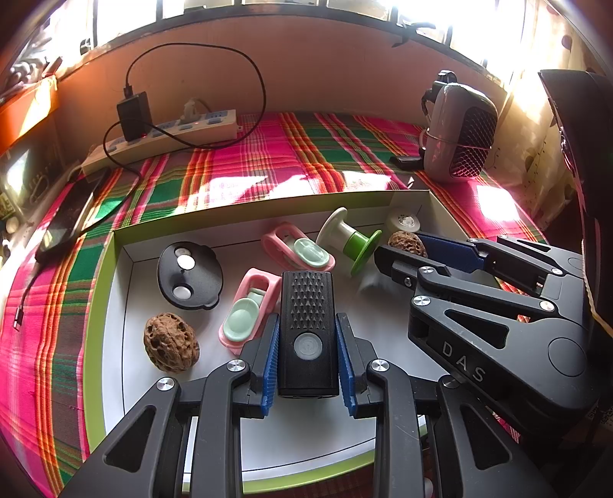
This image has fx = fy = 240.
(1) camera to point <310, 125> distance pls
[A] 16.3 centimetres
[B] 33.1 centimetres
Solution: [B] 33.1 centimetres
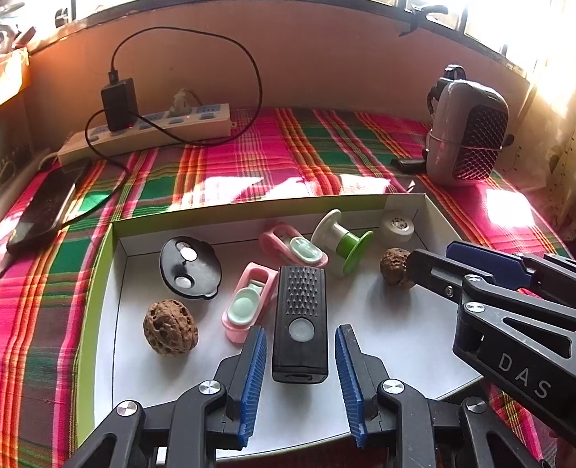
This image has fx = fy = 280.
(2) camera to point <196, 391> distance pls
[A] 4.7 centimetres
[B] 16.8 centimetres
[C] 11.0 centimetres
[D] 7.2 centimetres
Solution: [D] 7.2 centimetres
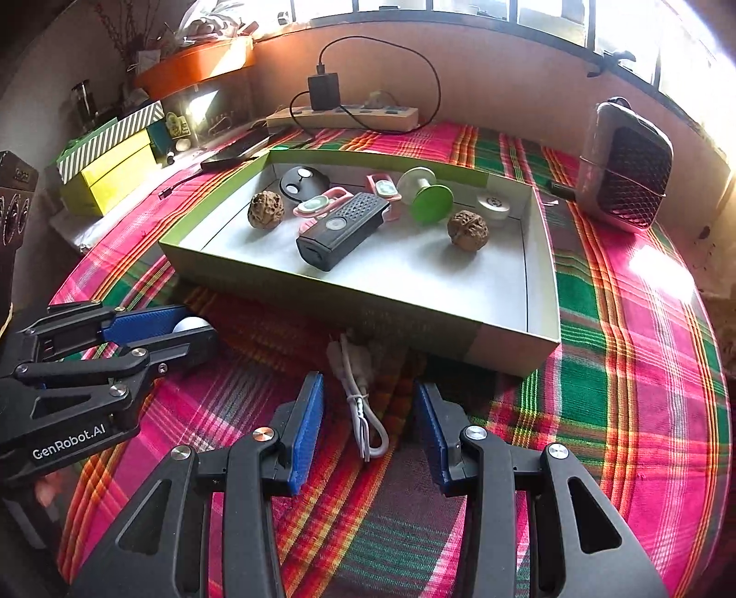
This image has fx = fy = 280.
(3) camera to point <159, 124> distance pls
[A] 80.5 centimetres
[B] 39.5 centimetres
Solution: [B] 39.5 centimetres
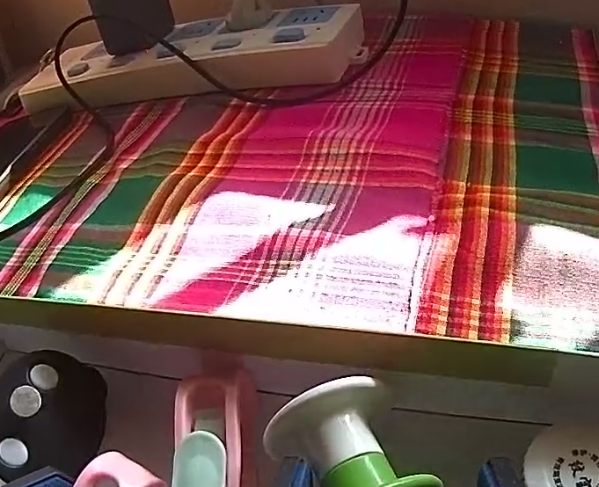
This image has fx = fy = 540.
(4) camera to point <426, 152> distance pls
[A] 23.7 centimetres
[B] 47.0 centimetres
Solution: [A] 23.7 centimetres
